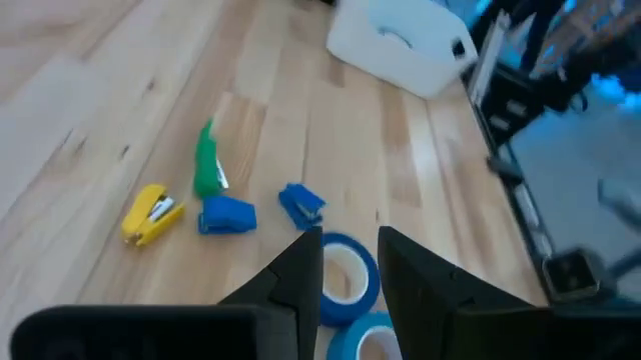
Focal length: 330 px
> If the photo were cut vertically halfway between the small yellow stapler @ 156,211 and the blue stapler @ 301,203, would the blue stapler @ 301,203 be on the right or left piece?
right
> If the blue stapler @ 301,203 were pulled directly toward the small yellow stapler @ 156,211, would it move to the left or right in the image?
left
